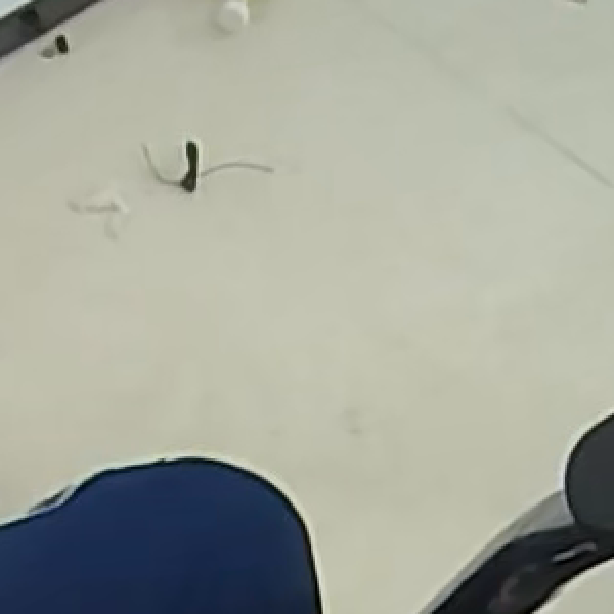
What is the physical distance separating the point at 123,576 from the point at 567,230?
0.808m

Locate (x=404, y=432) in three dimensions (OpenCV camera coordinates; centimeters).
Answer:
(8.2, 10.5, 111.3)

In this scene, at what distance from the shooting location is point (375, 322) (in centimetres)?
115.4

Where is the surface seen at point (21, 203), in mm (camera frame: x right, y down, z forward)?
(-260, -94, 1180)

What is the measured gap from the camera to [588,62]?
136.3 centimetres

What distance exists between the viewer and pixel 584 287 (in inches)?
46.18

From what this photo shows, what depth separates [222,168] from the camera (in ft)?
3.947

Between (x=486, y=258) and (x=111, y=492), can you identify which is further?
(x=486, y=258)

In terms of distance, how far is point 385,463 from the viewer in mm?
1104

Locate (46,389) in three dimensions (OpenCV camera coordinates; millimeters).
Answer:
(-216, 68, 1086)

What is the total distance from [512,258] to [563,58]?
0.935 feet

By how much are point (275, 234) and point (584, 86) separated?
38.7 cm

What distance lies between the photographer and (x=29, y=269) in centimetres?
113.9

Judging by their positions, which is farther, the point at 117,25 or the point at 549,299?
the point at 117,25

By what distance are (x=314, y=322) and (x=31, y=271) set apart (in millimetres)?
251

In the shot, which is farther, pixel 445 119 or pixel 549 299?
pixel 445 119

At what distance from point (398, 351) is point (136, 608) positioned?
68.3 centimetres

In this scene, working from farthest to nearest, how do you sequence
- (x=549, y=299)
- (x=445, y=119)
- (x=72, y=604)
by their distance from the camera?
(x=445, y=119) → (x=549, y=299) → (x=72, y=604)

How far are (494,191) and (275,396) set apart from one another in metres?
0.310

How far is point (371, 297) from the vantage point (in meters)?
1.166

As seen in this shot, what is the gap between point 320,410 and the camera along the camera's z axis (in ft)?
3.631

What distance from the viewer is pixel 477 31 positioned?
1.374 metres

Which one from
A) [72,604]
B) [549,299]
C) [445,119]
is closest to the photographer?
[72,604]
